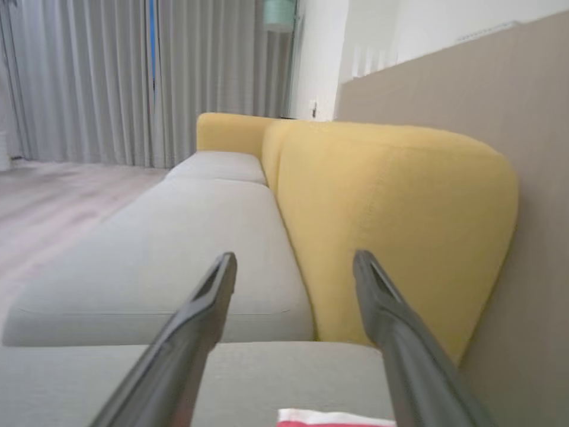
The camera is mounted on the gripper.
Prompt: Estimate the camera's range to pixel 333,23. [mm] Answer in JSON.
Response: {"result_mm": 1797}

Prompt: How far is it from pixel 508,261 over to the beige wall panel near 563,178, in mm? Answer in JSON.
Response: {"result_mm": 161}

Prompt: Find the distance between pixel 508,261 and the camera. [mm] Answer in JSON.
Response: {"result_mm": 508}

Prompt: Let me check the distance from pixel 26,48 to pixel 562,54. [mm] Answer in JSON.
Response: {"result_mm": 4156}

